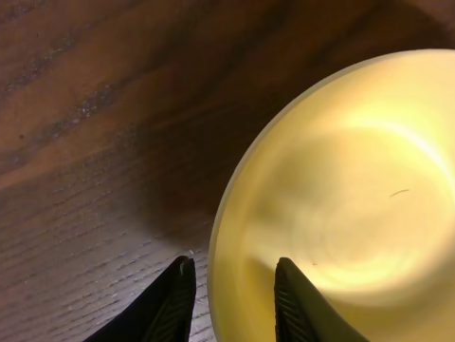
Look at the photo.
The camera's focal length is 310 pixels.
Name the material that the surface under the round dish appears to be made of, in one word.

Wood

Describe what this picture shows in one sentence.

A shiny yellow bowl sits on a dark brown wooden surface, with two black gripper fingertips on either side of its rim at the bottom of the view.

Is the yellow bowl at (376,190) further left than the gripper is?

no

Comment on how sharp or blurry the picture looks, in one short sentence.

The picture is somewhat soft and blurry, especially around the edges.

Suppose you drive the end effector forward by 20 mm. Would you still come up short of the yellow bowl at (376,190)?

yes

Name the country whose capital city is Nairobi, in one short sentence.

Nairobi is the capital of Kenya.

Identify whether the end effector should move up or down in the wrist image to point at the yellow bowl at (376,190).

up

